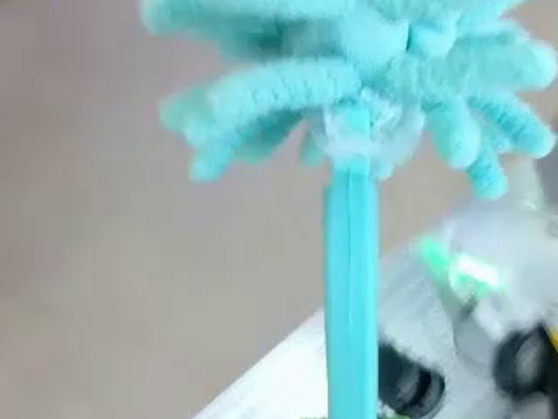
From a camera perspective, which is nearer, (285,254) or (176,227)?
(176,227)

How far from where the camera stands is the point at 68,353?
19.52 inches

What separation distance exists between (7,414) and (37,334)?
2.99 inches

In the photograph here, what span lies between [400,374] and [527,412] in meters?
0.363

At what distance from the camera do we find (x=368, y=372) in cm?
11.8

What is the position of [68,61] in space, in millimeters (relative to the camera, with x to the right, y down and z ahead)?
(-161, -115, 461)

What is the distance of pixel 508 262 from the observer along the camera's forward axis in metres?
0.760

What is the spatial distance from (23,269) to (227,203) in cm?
17.9

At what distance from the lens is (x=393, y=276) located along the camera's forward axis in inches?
31.88

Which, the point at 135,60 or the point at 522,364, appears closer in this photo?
the point at 135,60

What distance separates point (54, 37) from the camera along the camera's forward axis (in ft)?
1.486

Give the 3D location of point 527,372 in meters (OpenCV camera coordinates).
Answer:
(0.401, 0.258, 0.940)

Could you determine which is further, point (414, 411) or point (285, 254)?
point (414, 411)

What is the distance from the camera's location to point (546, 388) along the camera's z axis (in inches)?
37.61

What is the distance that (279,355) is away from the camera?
29.65 inches

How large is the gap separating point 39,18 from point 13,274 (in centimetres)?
19.8

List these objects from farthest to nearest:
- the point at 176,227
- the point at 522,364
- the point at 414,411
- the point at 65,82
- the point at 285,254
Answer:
the point at 522,364, the point at 414,411, the point at 285,254, the point at 176,227, the point at 65,82

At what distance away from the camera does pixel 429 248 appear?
0.824 meters

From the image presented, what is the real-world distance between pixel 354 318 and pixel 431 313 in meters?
0.763

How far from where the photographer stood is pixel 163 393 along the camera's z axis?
0.539m

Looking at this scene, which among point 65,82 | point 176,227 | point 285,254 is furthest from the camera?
point 285,254

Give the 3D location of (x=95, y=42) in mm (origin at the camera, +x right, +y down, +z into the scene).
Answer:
(-142, -131, 467)
